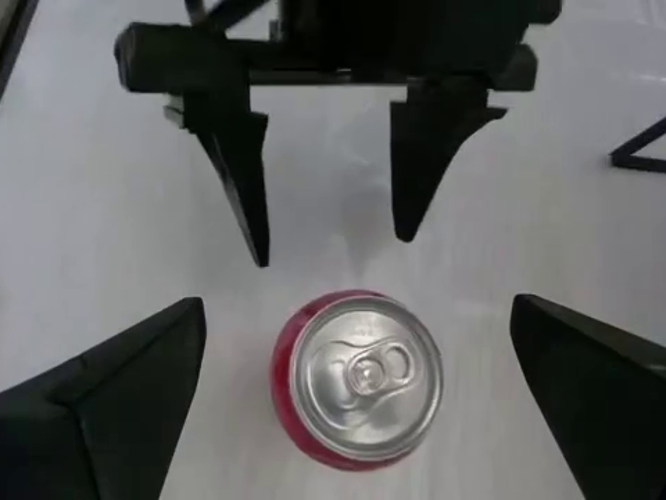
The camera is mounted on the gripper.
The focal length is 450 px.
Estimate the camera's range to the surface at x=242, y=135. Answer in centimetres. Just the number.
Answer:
16.2
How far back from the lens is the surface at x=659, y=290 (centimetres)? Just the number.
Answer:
32.9
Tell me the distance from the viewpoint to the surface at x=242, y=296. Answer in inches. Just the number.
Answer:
11.0
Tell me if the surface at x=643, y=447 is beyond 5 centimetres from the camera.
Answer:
yes
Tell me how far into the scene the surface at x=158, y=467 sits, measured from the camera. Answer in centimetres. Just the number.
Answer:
8.2
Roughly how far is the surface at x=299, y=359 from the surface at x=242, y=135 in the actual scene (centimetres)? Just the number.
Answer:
8.2
